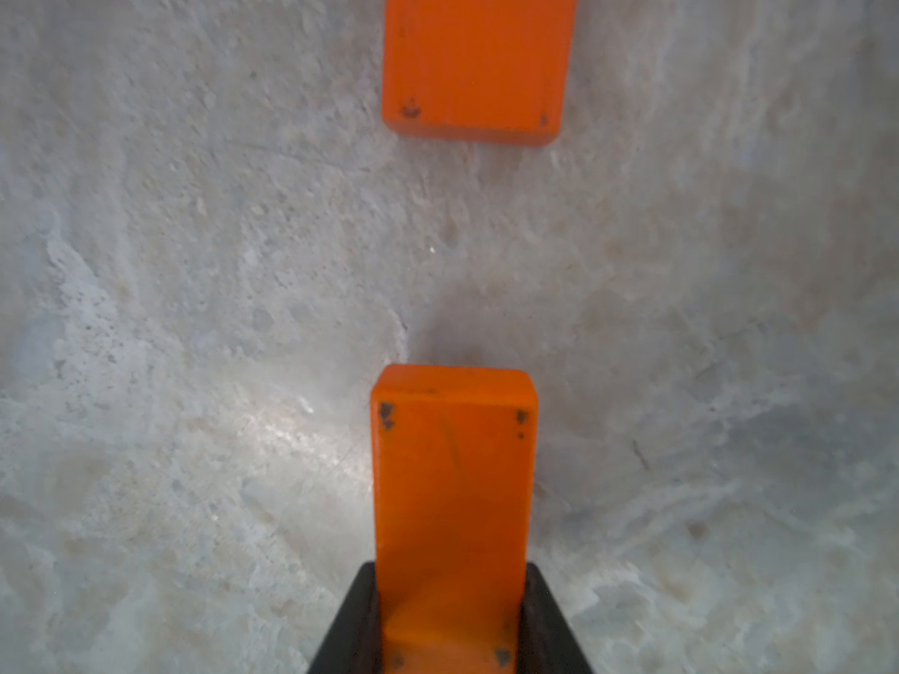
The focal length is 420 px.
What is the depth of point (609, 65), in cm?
7.6
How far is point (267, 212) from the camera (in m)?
0.089
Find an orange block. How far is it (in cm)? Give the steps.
Pixel: (478, 35)
Edges: (385, 55), (567, 61)
Size in the image = sqrt((567 - 385)^2 + (61 - 55)^2) = 182 px
Real size: about 2.9 cm
Depth = focal length * real size / size in the image = 420 * 2.9 / 182 = 6.7 cm
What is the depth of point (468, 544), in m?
0.077
